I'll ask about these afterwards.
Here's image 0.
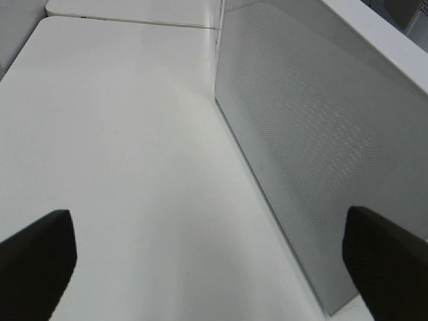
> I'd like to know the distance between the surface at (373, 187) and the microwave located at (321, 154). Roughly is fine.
0.06m
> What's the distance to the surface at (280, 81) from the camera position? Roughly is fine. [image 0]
0.34m
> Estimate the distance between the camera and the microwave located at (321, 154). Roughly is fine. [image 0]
0.30m
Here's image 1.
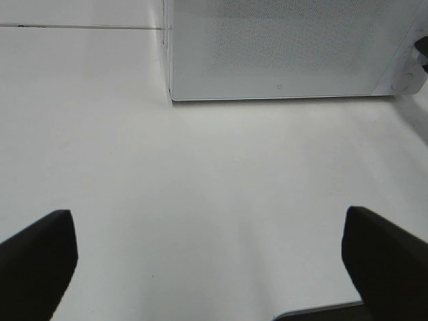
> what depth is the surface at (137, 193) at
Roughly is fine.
0.42m
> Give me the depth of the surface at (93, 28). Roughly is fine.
0.64m
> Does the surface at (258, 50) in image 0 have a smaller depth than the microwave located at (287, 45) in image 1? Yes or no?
yes
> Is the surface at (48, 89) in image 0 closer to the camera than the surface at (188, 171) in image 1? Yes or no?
no
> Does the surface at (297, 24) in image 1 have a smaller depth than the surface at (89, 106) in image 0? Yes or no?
yes
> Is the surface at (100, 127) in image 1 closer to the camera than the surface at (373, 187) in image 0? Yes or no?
no
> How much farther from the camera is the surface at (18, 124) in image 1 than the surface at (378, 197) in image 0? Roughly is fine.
0.23m
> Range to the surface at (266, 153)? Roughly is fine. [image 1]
0.47m
